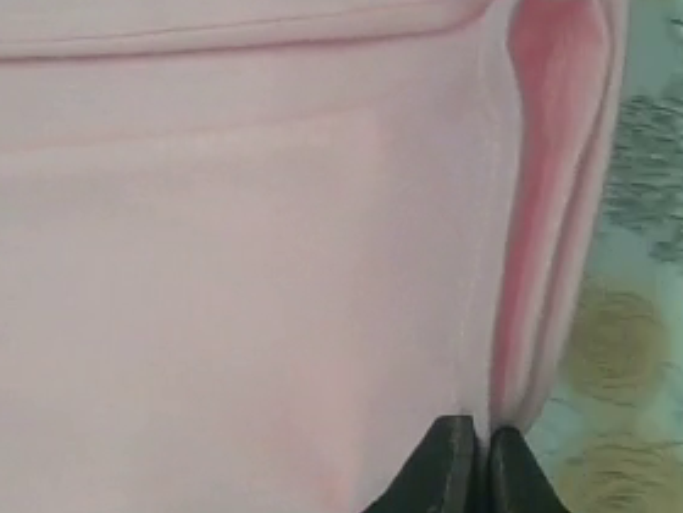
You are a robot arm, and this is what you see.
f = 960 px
Question: Is distance camera to the surface at (x=25, y=472) smaller than 10 cm?
(A) No
(B) Yes
Answer: (A)

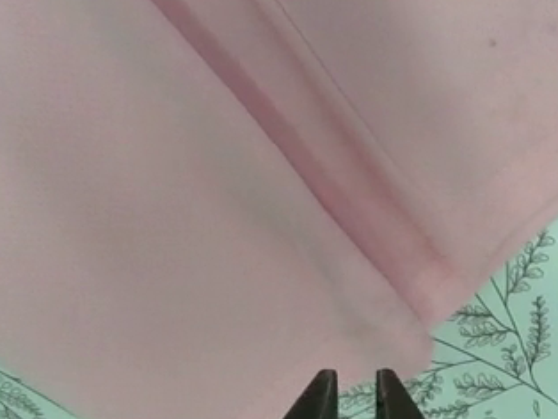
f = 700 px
Question: Is distance camera to the surface at (x=544, y=272) smaller than 29 cm?
(A) No
(B) Yes
Answer: (B)

